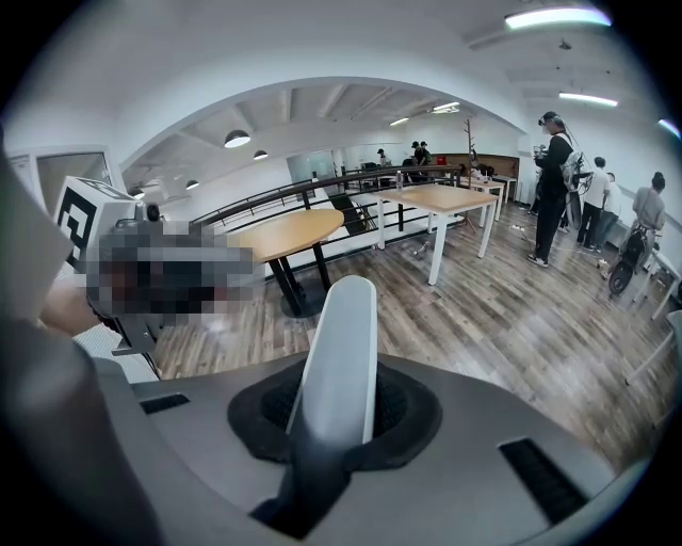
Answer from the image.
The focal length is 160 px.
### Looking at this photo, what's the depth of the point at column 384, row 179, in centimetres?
468.8 centimetres

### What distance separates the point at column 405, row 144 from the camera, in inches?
245.6 inches

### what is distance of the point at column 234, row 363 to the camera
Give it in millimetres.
1074 millimetres

